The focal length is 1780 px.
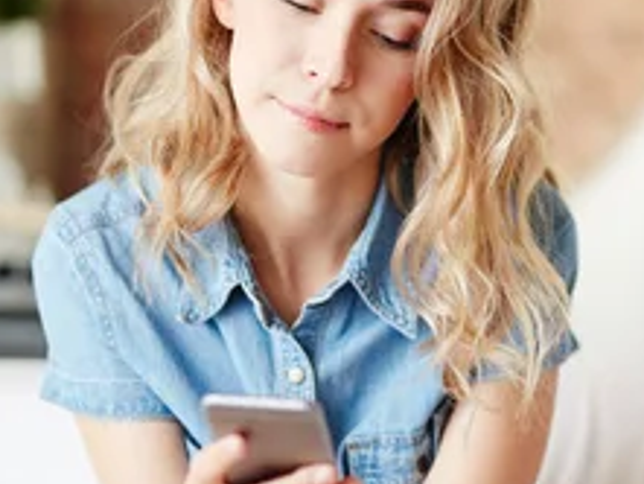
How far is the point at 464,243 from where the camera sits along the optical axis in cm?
135

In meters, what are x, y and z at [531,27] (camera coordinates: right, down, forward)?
(0.17, -0.17, 1.40)

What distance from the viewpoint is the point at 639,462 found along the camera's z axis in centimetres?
168

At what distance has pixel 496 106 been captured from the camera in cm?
135

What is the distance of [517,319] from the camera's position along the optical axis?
135cm

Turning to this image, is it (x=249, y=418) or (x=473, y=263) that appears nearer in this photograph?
(x=249, y=418)

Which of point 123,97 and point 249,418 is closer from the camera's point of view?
point 249,418

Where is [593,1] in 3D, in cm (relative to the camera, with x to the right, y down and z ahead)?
(72, -64, 468)

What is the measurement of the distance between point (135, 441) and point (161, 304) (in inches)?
4.3

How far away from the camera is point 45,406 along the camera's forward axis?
70.4 inches

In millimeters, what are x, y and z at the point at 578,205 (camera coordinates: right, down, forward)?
(686, -98, 4734)

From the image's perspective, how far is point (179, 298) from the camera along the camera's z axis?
1395mm

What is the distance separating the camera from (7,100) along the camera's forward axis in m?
4.50

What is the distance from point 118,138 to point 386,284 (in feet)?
0.84

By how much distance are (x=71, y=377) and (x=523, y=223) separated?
1.22 ft

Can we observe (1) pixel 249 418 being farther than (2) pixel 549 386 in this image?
No

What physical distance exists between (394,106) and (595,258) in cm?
355

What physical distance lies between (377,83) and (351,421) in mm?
277

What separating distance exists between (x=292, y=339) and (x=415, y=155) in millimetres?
194

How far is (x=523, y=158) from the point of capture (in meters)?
1.39

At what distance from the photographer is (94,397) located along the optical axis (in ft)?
4.53
